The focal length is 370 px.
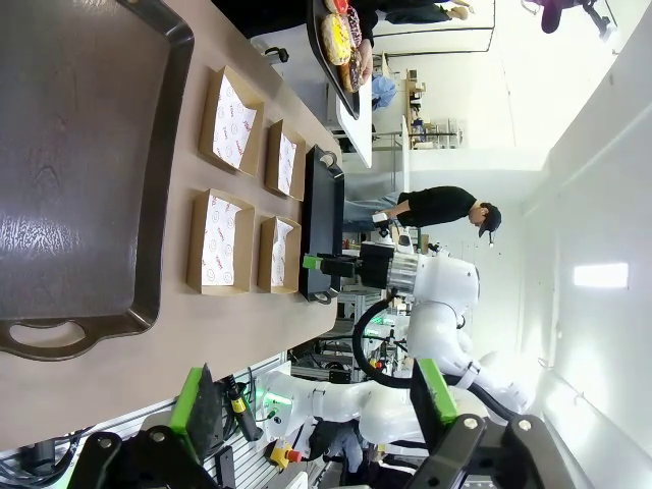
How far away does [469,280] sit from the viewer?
0.669 meters

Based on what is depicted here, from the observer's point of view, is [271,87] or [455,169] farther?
[455,169]

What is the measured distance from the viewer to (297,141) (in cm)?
82.5

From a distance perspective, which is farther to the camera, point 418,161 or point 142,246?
point 418,161

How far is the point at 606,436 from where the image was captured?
1753 mm

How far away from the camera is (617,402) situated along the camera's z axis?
172.7 centimetres

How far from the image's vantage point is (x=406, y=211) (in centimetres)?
242.0

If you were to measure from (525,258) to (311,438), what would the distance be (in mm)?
3530

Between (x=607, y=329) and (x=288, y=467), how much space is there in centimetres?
235.8

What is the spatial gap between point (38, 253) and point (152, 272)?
5.63 inches

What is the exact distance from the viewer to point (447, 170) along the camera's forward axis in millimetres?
4107

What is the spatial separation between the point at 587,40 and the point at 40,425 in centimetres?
460.4

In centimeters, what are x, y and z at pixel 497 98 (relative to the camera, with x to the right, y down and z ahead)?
(242.0, -212.4, 451.8)

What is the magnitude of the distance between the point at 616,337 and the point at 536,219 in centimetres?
225.2

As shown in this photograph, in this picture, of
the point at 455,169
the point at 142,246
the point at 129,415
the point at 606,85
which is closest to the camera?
the point at 142,246

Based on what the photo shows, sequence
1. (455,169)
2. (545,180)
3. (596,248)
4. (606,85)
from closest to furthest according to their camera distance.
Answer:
1. (606,85)
2. (596,248)
3. (545,180)
4. (455,169)

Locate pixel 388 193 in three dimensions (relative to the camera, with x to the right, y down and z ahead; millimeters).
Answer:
(744, -663, 4297)

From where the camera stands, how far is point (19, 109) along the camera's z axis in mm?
222

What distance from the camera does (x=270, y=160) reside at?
693 mm

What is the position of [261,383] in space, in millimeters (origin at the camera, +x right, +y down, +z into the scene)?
(-180, 375, 973)

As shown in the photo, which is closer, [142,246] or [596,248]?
[142,246]

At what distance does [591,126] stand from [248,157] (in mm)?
2962

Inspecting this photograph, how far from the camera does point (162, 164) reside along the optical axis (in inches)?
15.53
